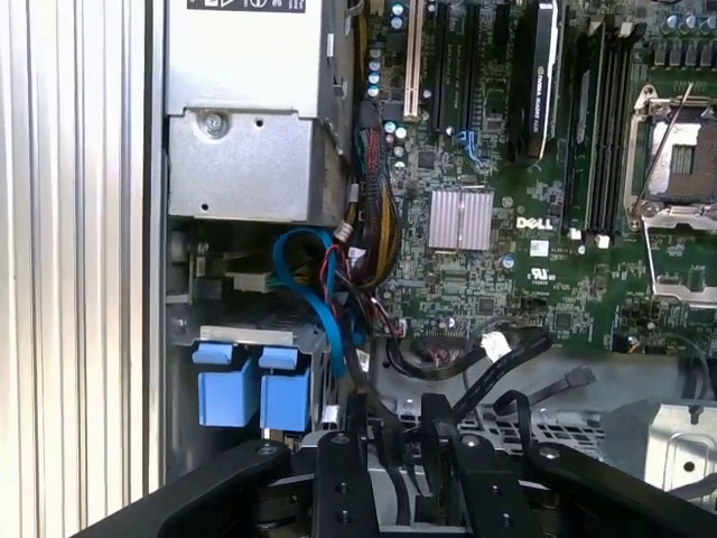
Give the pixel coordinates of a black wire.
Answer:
[391, 450]

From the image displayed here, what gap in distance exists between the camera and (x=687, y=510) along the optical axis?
0.083m

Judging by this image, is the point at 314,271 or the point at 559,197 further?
the point at 559,197

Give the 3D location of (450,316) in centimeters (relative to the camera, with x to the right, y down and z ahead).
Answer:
(6.9, 3.2, 33.2)

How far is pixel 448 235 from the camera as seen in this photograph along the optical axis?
1.048ft

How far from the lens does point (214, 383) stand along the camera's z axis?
207 millimetres

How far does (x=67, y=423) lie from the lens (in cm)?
38.7

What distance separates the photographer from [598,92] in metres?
0.290

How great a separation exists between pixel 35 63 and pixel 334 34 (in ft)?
0.990

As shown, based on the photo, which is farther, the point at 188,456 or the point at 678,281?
the point at 678,281

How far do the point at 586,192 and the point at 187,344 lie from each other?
26.0 cm

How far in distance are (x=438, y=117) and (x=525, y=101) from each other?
0.068 meters

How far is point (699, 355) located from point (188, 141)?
1.213ft

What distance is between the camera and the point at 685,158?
1.014ft

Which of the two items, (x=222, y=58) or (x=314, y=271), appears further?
(x=314, y=271)

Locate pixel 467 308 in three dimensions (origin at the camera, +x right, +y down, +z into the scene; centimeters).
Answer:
(8.1, 2.6, 33.1)

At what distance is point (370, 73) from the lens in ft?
1.027

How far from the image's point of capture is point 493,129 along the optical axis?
12.44 inches
